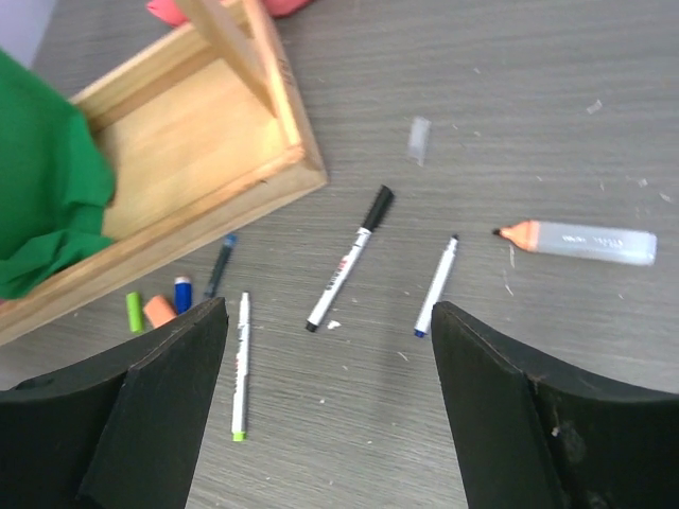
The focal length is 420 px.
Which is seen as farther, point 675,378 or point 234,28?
point 234,28

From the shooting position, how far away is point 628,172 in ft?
1.00

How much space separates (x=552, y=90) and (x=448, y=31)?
117 mm

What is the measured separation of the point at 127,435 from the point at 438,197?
0.31 m

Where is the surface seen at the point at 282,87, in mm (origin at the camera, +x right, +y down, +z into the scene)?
(-46, -156, 376)

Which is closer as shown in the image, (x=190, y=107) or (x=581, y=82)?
(x=581, y=82)

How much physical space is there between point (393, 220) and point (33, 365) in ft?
1.44

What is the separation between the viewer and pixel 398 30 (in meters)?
0.41

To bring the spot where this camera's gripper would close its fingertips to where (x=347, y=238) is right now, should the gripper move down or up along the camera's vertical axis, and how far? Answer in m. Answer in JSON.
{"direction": "up", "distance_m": 0.037}

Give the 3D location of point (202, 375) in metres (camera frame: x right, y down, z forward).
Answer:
(-0.039, 0.035, 0.123)

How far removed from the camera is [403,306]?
0.34 metres

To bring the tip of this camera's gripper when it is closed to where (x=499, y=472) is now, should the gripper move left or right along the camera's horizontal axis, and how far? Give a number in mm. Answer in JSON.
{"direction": "right", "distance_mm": 38}

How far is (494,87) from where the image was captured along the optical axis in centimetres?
36.0

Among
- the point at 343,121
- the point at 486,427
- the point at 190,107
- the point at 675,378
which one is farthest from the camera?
the point at 190,107

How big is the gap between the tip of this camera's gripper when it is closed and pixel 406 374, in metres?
0.20

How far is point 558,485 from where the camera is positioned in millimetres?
69

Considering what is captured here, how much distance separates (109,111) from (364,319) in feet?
1.35

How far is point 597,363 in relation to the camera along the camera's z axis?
28.0 cm

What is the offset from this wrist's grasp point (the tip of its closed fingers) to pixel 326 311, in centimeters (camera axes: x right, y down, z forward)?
(-0.4, 2.6, 20.6)

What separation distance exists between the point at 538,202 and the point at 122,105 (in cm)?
47.7

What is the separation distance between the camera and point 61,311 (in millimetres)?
467

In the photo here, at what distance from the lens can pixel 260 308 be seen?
38.5 centimetres

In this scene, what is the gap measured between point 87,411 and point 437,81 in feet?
1.28

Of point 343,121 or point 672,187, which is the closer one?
point 672,187

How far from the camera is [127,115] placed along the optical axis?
0.52 metres

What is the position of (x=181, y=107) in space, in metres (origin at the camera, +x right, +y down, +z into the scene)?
(-0.179, -0.178, 0.487)

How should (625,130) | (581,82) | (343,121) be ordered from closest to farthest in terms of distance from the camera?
(625,130) < (581,82) < (343,121)
